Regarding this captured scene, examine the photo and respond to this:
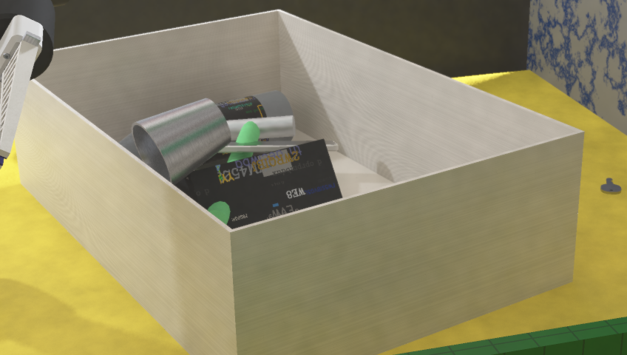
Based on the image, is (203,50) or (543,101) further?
(543,101)

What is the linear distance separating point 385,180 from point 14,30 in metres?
0.65

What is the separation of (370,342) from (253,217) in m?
0.22

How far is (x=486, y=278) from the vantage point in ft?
3.57

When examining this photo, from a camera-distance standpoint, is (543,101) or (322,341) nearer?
(322,341)

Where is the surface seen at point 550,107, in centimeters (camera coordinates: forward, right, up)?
(166.0, 35.8, 10.6)

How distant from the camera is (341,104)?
1471mm

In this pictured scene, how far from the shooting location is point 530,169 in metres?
1.07

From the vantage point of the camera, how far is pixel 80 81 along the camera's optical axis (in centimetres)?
143.3

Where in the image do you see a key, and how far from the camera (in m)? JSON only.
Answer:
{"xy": [610, 187], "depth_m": 1.375}

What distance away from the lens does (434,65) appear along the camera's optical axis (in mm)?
1834

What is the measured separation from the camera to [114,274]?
1.19 meters

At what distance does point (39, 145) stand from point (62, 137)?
9.8cm

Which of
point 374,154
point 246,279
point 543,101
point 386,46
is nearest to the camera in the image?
point 246,279

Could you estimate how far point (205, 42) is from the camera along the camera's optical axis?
1.51m

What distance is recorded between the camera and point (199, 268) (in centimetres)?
97.7

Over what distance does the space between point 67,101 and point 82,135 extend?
0.902 feet

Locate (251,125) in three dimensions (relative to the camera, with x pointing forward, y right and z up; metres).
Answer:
(1.392, -0.078, 0.066)
